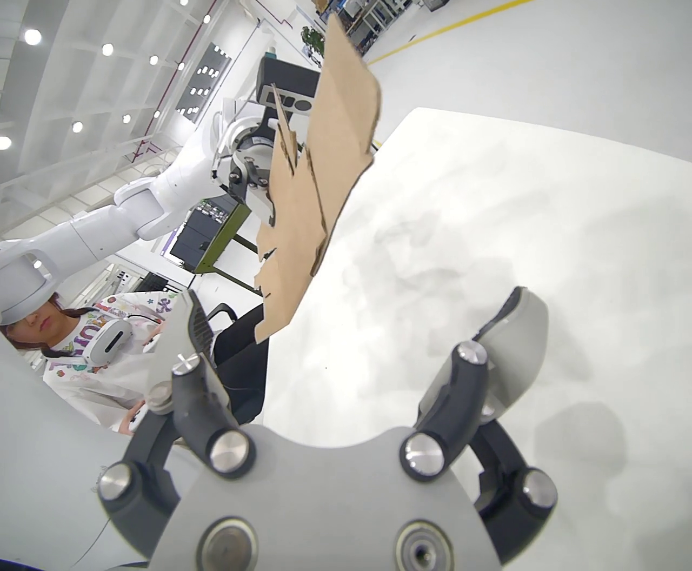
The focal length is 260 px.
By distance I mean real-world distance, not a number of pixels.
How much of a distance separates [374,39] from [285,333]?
5712 millimetres

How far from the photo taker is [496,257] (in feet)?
0.823

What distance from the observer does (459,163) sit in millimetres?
363

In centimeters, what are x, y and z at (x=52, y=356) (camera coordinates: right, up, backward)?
(-85.0, -25.4, -72.2)

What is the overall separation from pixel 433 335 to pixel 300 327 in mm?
306

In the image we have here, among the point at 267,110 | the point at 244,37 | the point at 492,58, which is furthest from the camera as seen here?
the point at 244,37

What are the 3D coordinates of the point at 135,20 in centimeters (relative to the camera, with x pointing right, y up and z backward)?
(-342.9, 436.7, -404.0)

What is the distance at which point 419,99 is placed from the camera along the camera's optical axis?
2.032 meters

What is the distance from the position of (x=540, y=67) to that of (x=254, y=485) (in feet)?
6.127

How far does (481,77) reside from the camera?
4.982 feet

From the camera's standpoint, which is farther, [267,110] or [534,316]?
[267,110]

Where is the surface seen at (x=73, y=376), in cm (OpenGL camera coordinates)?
(-77.8, -31.3, -72.3)

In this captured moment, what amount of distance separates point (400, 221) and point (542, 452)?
1.072 ft

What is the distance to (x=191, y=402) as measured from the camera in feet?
0.224

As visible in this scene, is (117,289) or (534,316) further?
(117,289)

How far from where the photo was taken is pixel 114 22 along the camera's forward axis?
145.97 inches

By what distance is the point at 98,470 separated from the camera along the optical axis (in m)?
0.359

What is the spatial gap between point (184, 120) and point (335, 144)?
298.41 inches

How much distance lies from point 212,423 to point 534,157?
360 millimetres

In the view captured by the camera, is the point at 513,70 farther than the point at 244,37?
No

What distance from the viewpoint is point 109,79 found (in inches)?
169.81

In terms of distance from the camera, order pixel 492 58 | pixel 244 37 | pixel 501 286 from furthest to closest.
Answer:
pixel 244 37 → pixel 492 58 → pixel 501 286

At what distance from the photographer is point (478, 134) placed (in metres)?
0.357
